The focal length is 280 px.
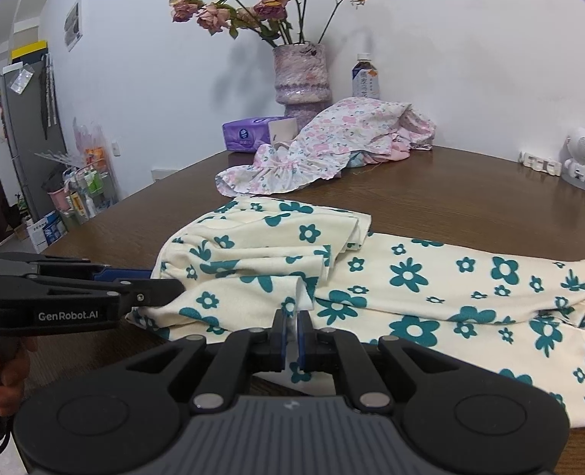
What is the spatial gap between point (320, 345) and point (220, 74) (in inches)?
37.03

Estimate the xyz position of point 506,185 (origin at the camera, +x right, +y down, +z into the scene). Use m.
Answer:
(0.347, -0.089, 0.362)

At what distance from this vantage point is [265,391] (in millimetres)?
140

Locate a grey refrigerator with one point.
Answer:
(23, 144)

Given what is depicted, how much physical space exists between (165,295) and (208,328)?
0.04m

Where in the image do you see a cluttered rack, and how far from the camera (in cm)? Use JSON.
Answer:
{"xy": [80, 190], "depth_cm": 138.4}

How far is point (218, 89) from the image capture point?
0.83 m

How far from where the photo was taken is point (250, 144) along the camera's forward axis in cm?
56.7

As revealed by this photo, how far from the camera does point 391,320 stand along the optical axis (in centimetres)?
16.2

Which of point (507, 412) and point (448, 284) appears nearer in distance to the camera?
point (507, 412)

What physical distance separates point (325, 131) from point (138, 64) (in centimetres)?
106.7

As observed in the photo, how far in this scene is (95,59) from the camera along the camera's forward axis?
1.11 metres

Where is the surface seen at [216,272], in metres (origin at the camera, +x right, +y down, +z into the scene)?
(-0.051, 0.023, 0.184)

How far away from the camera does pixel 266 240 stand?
0.20 meters

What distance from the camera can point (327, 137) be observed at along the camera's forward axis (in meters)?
0.46

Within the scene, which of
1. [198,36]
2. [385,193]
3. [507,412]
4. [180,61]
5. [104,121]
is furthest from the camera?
[104,121]

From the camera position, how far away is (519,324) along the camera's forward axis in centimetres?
13.4

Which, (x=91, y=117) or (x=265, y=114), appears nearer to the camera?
(x=265, y=114)

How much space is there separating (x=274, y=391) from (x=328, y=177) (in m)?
0.30
